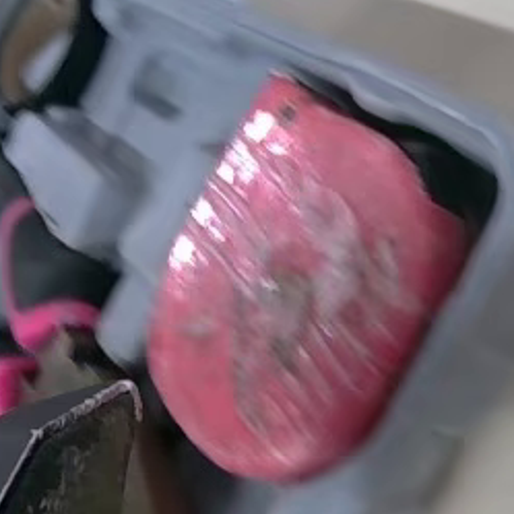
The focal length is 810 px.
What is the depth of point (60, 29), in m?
0.19
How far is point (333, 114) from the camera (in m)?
0.12
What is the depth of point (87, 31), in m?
0.19
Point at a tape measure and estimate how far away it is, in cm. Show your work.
Position in the image: (302, 275)
Edges: (207, 452), (384, 137)
Apparent size = √((384 − 207)² + (452 − 137)²) = 361 px
Physical size ≈ 5.2 cm
Depth = focal length × physical size ÷ apparent size = 810 × 5.2 ÷ 361 = 11.7 cm
